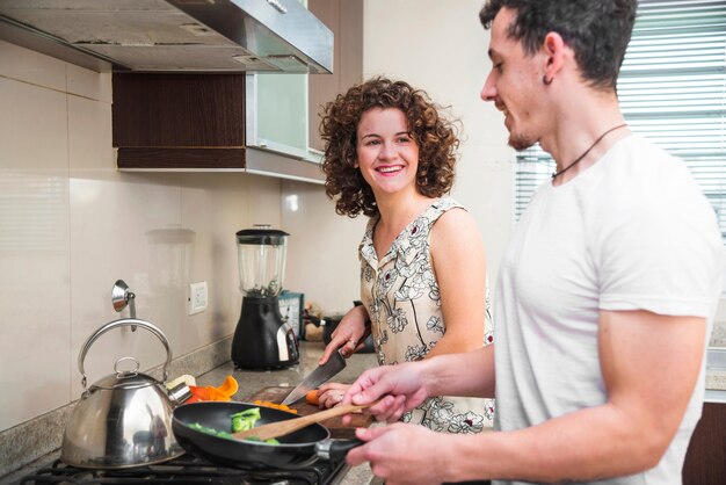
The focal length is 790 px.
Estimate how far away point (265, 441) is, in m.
1.06
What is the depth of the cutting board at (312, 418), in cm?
175.2
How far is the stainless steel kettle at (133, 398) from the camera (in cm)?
129.0
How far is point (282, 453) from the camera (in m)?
1.02
